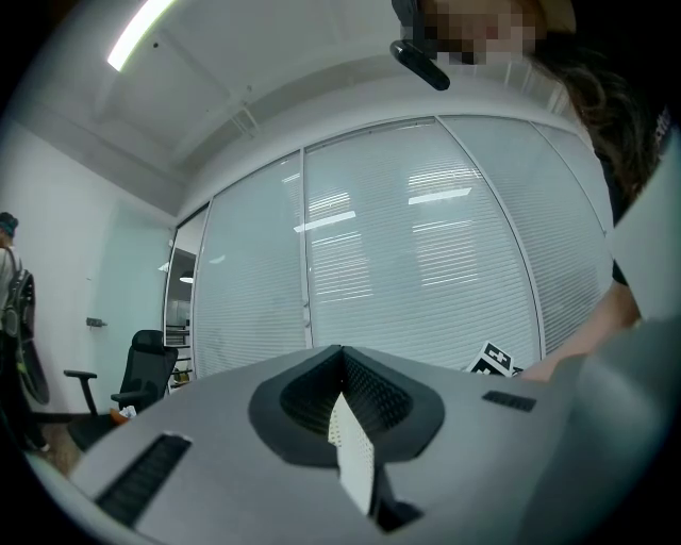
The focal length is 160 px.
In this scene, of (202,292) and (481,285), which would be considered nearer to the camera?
(481,285)

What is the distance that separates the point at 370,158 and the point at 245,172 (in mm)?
1142

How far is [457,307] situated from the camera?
0.583m

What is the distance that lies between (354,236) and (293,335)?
1.918 feet

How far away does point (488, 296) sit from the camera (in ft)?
1.791

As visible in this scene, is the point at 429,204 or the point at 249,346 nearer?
the point at 429,204

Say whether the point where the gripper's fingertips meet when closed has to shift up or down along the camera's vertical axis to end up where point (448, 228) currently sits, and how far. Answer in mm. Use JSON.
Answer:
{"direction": "up", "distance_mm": 253}

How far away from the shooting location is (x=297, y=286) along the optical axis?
31.62 inches

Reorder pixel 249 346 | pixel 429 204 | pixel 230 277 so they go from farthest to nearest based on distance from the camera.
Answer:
pixel 230 277 → pixel 249 346 → pixel 429 204

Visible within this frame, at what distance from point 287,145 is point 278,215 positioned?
790 millimetres

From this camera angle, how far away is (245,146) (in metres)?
1.451

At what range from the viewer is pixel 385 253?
731 mm

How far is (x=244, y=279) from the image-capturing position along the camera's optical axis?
92.6 cm

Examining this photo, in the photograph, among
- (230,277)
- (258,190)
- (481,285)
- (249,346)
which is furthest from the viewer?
(258,190)

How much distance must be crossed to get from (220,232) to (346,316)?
1.221 meters

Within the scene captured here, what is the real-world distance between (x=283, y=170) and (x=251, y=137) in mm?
1132

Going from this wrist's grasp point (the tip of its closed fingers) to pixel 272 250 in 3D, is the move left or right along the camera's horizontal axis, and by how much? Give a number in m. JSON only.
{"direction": "left", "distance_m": 0.410}

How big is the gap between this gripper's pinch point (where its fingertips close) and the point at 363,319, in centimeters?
60.8

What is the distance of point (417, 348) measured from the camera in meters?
0.592

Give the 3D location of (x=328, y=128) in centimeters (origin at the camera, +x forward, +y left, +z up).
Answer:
(110.1, 10.3, 120.7)

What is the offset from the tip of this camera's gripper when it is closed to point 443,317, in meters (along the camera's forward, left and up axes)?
(0.480, -0.422, -0.148)

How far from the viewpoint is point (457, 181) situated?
0.713 metres

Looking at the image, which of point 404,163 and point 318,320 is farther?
point 404,163

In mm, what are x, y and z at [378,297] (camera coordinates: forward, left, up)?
(693, -168, -123)

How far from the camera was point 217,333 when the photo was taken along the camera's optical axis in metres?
0.898

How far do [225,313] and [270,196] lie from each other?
0.876m

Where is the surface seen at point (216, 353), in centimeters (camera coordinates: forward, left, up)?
(86.4, 84.9, -57.9)
